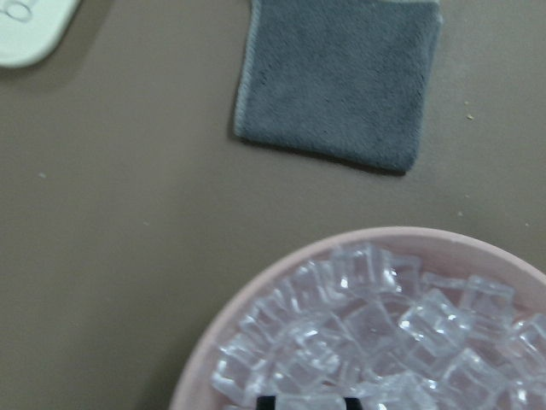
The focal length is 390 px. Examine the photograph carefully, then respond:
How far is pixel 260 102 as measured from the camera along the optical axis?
25.9 cm

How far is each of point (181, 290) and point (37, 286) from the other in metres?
0.091

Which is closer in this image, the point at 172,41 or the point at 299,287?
the point at 299,287

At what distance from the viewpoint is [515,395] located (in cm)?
19.0

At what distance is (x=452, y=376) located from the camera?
0.198 m

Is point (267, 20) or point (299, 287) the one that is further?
point (267, 20)

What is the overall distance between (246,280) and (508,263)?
150mm

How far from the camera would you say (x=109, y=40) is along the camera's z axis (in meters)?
0.273

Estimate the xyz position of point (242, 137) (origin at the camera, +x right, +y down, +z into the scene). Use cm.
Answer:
(-2.1, -4.4, 26.2)

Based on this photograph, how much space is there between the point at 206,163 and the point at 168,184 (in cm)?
2.8

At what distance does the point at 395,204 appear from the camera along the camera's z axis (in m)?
0.268

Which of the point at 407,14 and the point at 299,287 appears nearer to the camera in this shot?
the point at 299,287

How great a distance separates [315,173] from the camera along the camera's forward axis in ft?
0.879

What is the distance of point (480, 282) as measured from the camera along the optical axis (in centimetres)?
18.7

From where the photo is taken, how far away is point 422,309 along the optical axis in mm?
199

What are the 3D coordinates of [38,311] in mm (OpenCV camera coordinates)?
(-150, 68, 250)

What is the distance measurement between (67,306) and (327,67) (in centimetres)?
23.0

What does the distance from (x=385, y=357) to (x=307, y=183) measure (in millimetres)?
118

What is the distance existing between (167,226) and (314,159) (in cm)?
10.8

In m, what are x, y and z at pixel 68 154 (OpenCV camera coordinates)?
(-0.137, -0.033, 0.263)

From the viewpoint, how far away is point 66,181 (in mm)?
261
